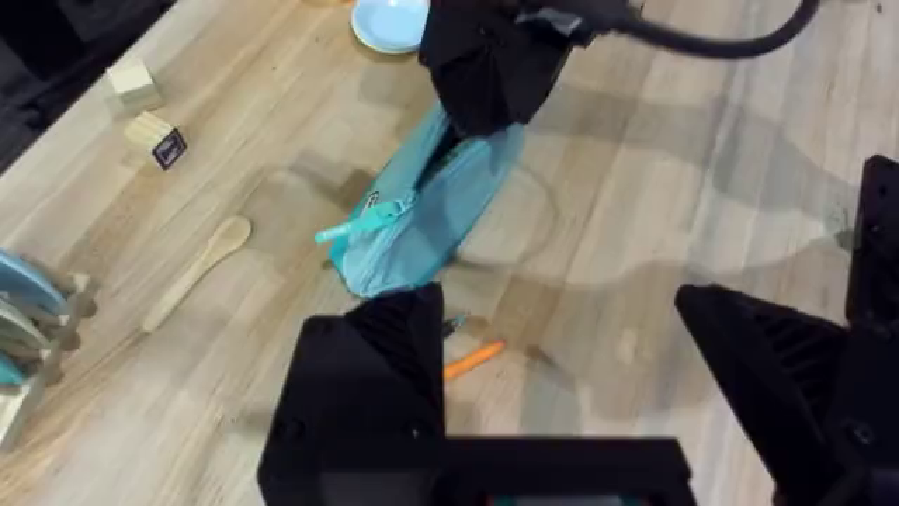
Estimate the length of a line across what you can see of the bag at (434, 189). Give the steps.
Real size ~ 15.0 cm
Edge pixels: (346, 288), (484, 136)
Size in pixels = sqrt((484 - 346)**2 + (288 - 136)**2) = 205 px
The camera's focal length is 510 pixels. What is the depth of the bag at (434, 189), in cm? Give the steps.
Depth = focal length * real size / size in pixels = 510 * 15.0 / 205 = 37.3 cm
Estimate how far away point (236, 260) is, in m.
0.410
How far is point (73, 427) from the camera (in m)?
0.351
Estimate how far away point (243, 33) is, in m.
0.496
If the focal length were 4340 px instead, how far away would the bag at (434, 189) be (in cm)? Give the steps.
Depth = focal length * real size / size in pixels = 4340 * 15.0 / 205 = 317.6 cm
